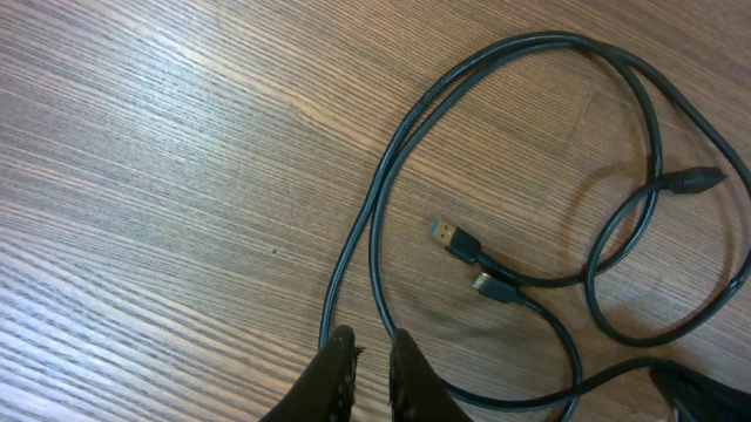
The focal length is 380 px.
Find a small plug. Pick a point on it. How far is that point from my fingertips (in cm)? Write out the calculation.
Where the fingertips would meet: at (372, 346), depth ≈ 9.5 cm
Small plug: at (689, 181), depth ≈ 24.0 cm
Ahead = object depth − fingertip depth = 24.0 − 9.5 = 14.5 cm
Right of the fingertips ≈ 20.1 cm
Down from the fingertips ≈ -5.3 cm
Straight-line distance = √(ahead² + right² + down²) = √(14.5² + 20.1² + (-5.3)²) = 25.3 cm
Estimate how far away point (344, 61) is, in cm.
21.8
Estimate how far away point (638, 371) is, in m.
0.260
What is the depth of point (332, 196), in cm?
22.2
